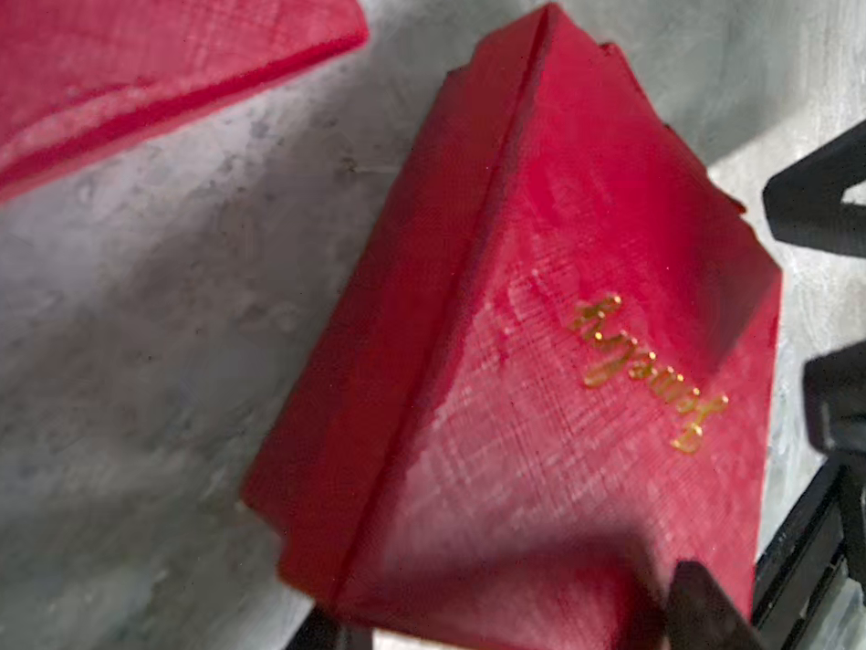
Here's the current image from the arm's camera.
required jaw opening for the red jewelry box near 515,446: 90 mm
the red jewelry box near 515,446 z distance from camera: 87 mm
